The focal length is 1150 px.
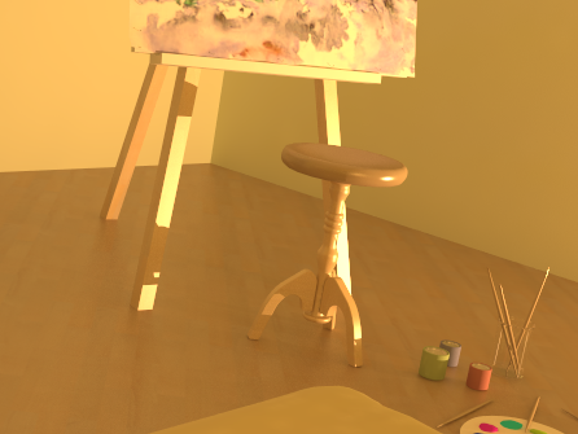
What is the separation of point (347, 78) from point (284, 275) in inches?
29.6

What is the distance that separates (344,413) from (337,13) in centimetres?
212

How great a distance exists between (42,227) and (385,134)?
1.73 meters

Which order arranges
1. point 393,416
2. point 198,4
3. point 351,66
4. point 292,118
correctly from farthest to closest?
point 292,118
point 351,66
point 198,4
point 393,416

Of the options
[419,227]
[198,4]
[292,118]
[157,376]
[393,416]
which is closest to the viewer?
[393,416]

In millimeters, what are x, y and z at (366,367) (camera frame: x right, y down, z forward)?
(211, 413, 3169)

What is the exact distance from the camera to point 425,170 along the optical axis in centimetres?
498

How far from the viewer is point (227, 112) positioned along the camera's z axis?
5.69 metres

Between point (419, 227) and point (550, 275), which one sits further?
point (419, 227)

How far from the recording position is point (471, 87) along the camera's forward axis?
4814 mm

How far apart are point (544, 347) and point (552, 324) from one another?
0.29 m

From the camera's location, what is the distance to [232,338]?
3212 millimetres

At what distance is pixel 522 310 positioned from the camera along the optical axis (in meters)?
4.02

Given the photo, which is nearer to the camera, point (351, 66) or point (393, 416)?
point (393, 416)

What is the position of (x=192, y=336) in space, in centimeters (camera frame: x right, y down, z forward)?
(-27, 33, 317)

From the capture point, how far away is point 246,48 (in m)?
3.39

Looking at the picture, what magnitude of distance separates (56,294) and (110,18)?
6.68ft

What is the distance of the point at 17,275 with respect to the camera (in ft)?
11.3

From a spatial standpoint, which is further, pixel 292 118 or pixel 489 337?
pixel 292 118

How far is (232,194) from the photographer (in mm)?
5114

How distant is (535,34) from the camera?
461 centimetres

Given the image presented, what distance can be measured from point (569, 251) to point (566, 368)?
1.20m

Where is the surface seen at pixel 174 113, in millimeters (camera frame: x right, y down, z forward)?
(-335, -303, 3345)
